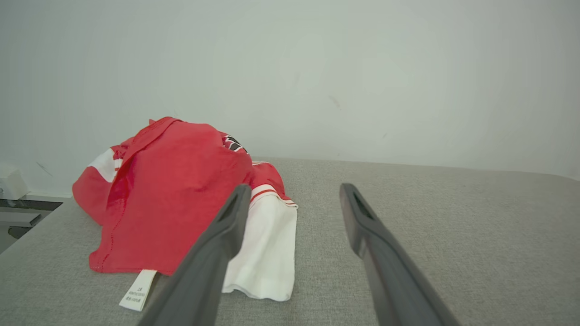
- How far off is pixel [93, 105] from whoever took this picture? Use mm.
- 562 millimeters from the camera.
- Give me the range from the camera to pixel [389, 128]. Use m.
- I'd say 0.607 meters.
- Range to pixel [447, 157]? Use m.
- Roughly 0.658 meters.
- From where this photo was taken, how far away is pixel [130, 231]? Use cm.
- The depth is 20.2 centimeters.
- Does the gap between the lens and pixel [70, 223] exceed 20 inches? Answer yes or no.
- no
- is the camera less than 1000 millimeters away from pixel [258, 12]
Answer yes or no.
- yes
